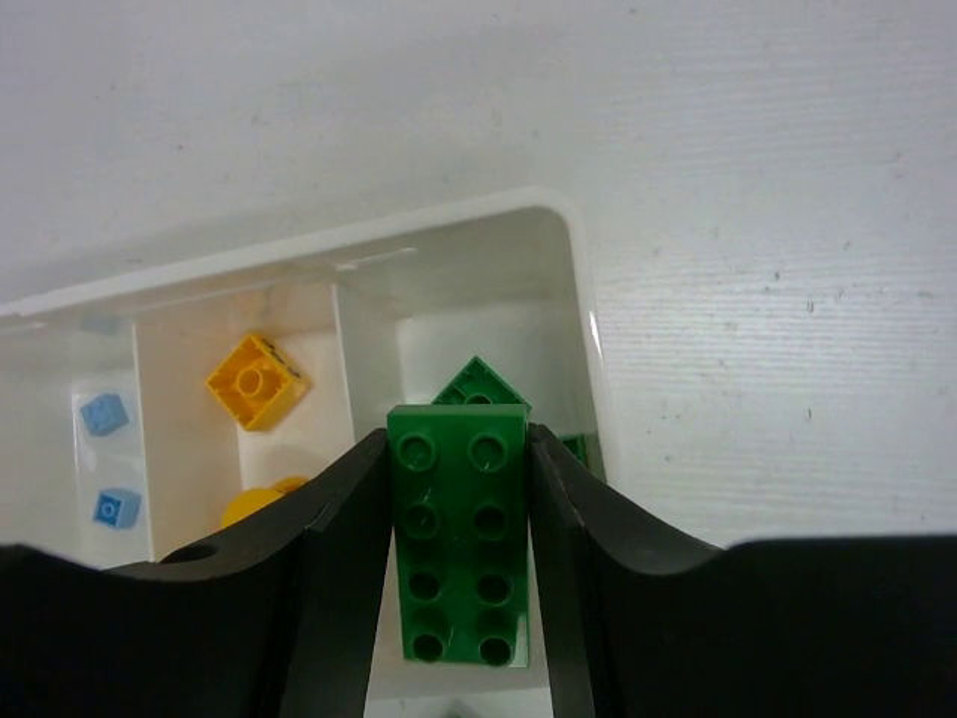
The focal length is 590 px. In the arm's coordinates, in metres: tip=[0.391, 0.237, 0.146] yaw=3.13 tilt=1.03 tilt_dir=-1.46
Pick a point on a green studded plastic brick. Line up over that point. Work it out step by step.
Green studded plastic brick: at (456, 456)
Where the gripper would land: (460, 439)
Offset right in the image ≈ 0.003 m
Offset up in the image ≈ -0.005 m
Image right, in the arm's axes = (cos(yaw), sin(yaw)) = (cos(3.13), sin(3.13)) = (-1.000, 0.012)
Image up, in the arm's axes = (-sin(yaw), cos(yaw)) = (-0.012, -1.000)
Move = offset right * image right + offset up * image up = 0.003 * (-1.000, 0.012) + (-0.005) * (-0.012, -1.000) = (-0.003, 0.005) m
Goal = tip + move = (0.391, 0.237) + (-0.003, 0.005) = (0.388, 0.242) m
Length of the move = sqrt((-0.003)^2 + 0.005^2) = 0.006 m
Lined up before the move (within 0.02 m)? 0.006 < 0.02, so yes
